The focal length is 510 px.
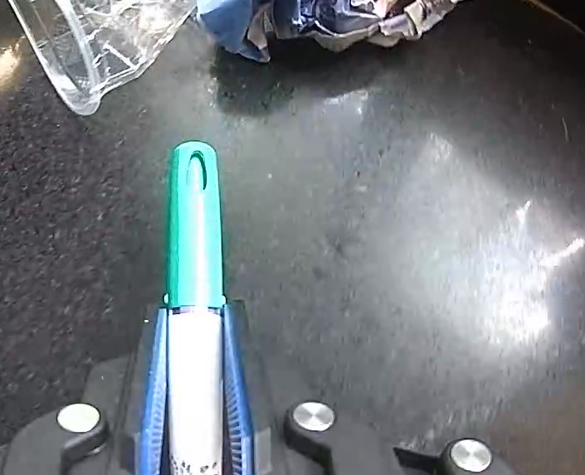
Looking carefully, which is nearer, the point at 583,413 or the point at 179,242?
the point at 179,242

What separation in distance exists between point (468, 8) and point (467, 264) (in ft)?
0.376

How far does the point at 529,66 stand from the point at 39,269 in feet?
0.680

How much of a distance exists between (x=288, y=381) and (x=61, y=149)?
132 millimetres

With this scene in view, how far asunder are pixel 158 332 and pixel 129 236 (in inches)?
2.69

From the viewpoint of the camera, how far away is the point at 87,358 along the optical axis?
150mm

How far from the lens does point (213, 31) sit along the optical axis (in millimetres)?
162

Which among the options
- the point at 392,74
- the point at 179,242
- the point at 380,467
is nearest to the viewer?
the point at 380,467

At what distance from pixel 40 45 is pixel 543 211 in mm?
209

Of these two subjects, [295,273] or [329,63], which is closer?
[295,273]

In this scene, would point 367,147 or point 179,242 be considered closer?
point 179,242

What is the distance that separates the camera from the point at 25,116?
178 mm

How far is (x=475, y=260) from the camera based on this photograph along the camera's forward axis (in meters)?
0.163

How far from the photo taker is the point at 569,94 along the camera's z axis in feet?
0.611

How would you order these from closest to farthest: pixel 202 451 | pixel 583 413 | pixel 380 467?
pixel 380 467
pixel 202 451
pixel 583 413

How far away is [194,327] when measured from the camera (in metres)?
0.110

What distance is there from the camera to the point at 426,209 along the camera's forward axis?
0.553 feet

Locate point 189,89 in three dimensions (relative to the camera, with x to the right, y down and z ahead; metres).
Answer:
(-0.038, -0.055, 0.182)

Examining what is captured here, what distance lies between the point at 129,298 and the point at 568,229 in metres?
0.156

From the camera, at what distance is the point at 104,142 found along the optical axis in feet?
0.573

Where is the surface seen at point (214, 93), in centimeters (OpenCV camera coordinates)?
(-2.8, -5.3, 18.2)

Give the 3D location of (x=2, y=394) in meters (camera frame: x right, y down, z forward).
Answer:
(-0.094, 0.055, 0.144)

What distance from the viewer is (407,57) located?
189mm
